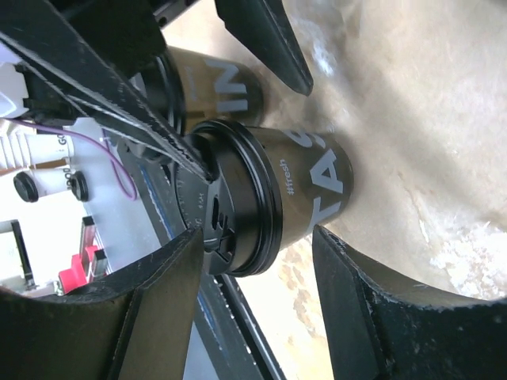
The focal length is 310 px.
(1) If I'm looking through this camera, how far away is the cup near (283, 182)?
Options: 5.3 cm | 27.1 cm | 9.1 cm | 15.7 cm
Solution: 15.7 cm
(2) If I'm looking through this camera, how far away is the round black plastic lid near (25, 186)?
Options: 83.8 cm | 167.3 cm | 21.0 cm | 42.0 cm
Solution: 83.8 cm
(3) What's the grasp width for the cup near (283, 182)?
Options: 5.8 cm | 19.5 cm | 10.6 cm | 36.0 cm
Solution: 10.6 cm
